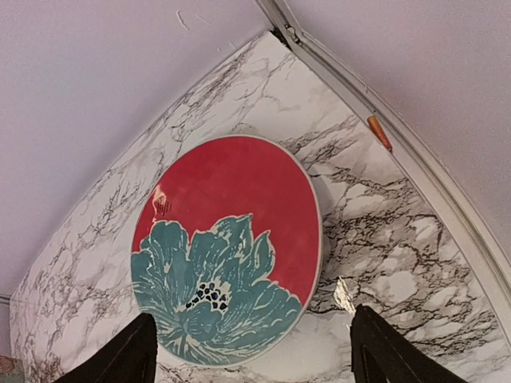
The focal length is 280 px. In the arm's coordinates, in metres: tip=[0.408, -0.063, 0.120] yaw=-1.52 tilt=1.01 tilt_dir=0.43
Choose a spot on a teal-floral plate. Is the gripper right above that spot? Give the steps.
Teal-floral plate: pixel (226, 250)
Going straight down, the gripper lands at: (331, 317)
Offset right in the image ≈ -0.084 m
Offset up in the image ≈ 0.062 m
Image right, in the arm's axes = (cos(yaw), sin(yaw)) = (cos(-1.52), sin(-1.52)) = (0.051, -0.999)
Image up, in the arm's axes = (-sin(yaw), cos(yaw)) = (0.999, 0.051)
Move = offset right * image right + offset up * image up = -0.084 * (0.051, -0.999) + 0.062 * (0.999, 0.051) = (0.058, 0.087) m
Target = tip + move = (0.408, -0.063) + (0.058, 0.087) = (0.466, 0.024) m
Length of the move = sqrt(0.058^2 + 0.087^2) = 0.105 m
Lined up (within 0.02 m)? 0.105 >= 0.02, so no
